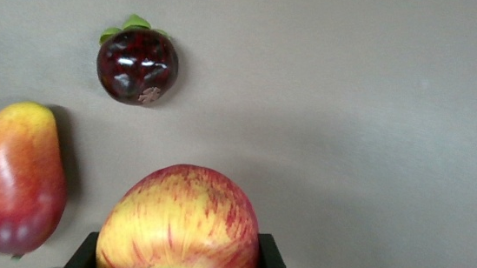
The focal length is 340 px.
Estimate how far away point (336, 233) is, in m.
0.29
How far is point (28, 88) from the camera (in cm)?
28.7
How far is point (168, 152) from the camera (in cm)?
29.1
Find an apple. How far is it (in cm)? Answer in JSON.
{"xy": [177, 252], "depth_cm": 11.9}
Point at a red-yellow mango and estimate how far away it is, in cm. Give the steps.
Position in the image: (19, 176)
Endpoints: (5, 108), (29, 251)
Span in the image = sqrt((29 - 5)**2 + (251 - 108)**2) = 145 px
Real span ~ 11.2 cm
Depth = focal length * real span / span in the image = 340 * 11.2 / 145 = 26.3 cm
